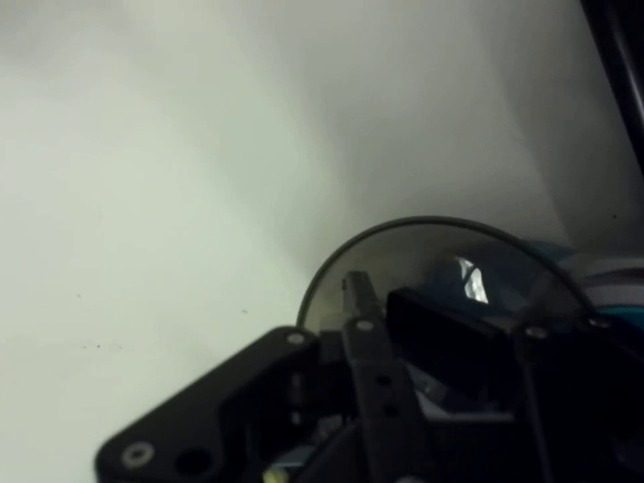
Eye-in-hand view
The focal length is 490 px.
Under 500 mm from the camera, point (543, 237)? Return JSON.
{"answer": true}

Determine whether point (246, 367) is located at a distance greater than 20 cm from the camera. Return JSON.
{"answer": false}

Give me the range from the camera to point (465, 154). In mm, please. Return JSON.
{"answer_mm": 216}

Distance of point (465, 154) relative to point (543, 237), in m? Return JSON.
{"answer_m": 0.05}

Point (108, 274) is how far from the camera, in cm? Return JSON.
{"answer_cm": 23}

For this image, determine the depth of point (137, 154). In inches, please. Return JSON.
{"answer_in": 8}

